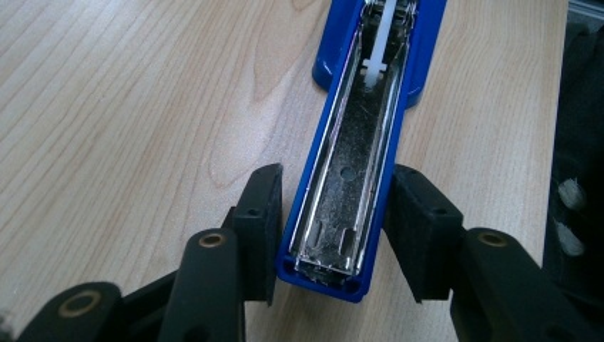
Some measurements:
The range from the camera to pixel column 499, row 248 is 6.4 centimetres.
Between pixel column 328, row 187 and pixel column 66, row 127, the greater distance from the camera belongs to pixel column 66, row 127.
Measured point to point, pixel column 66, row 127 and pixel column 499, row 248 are 16.1 centimetres apart.
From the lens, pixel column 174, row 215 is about 11.9 centimetres away.
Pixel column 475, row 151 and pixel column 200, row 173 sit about 11.6 centimetres from each other.
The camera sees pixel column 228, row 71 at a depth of 14.2 centimetres.
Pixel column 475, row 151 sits 13.2 centimetres from the camera.
